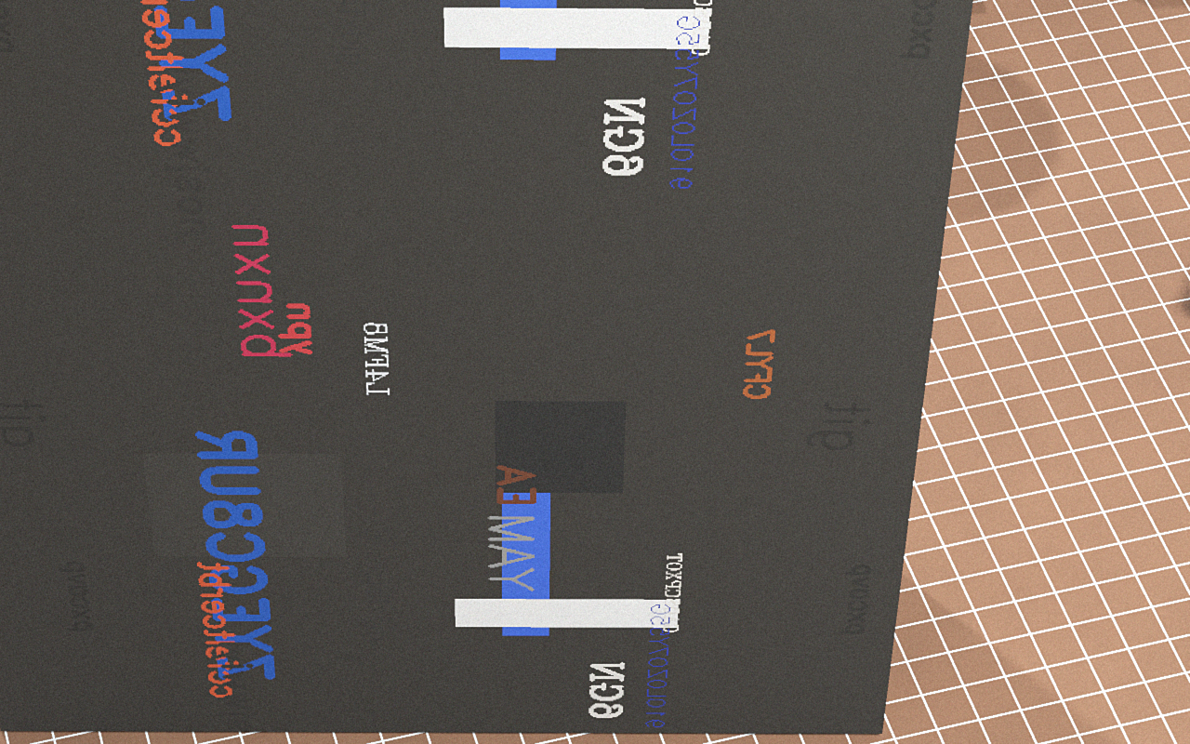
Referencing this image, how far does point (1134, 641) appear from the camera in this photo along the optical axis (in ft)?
2.86

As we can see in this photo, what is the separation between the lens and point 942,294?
0.95 metres

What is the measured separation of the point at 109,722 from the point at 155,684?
1.9 cm

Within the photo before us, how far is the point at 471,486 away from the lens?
78.4 cm

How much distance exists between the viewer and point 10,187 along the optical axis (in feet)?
2.35

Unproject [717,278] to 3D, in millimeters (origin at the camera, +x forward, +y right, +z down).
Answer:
(738, 25, -19)

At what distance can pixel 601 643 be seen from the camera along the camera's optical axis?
2.706 feet

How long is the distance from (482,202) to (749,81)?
62 mm

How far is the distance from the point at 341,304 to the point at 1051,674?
22.3 centimetres

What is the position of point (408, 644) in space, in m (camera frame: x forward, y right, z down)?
(0.825, -0.043, 0.063)

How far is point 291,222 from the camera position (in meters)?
0.72

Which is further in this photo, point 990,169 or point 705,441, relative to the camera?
point 990,169

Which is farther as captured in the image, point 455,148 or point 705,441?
point 705,441

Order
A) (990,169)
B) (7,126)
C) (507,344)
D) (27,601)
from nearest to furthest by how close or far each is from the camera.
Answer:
1. (7,126)
2. (507,344)
3. (27,601)
4. (990,169)

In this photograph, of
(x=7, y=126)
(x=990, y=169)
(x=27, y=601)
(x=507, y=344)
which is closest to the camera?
(x=7, y=126)

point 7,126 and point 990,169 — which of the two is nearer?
point 7,126

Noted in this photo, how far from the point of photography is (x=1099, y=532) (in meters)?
0.90

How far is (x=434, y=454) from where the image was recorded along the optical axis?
0.78 m

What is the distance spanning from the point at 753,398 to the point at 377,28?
13.0 centimetres

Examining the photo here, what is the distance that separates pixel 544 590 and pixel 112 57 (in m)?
0.18

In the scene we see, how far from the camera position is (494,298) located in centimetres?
74.1

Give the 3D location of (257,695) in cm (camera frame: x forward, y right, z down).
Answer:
(83.8, -8.0, 7.6)
